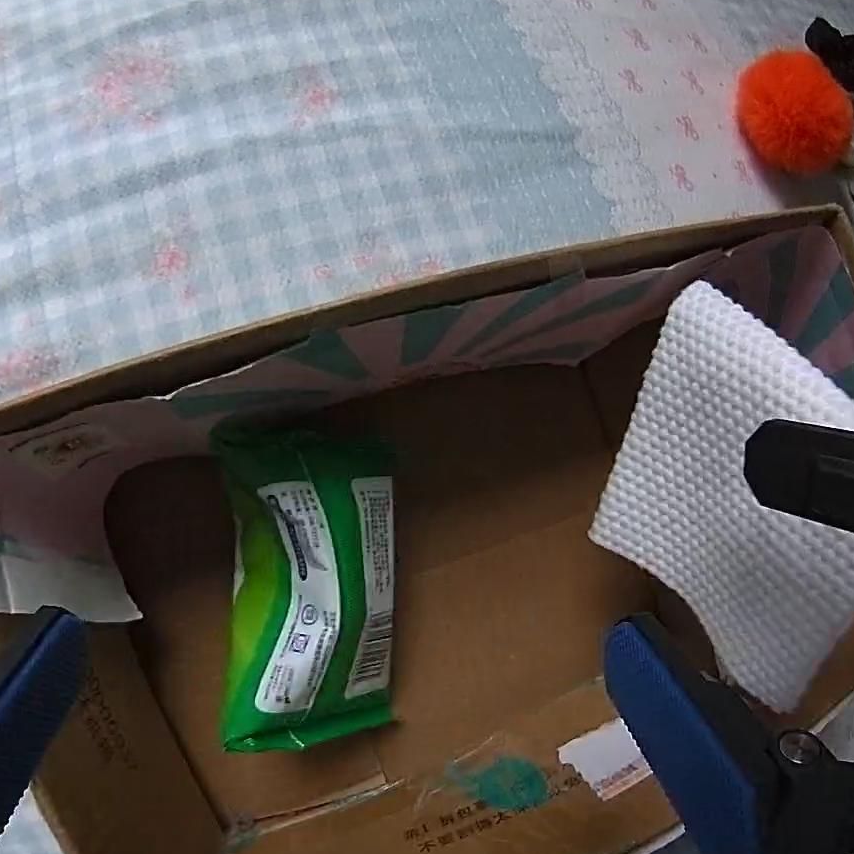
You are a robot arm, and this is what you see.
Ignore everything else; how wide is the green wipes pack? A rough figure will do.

54 mm

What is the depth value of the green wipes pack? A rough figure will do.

197 mm

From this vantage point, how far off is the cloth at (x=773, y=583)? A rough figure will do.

142 mm

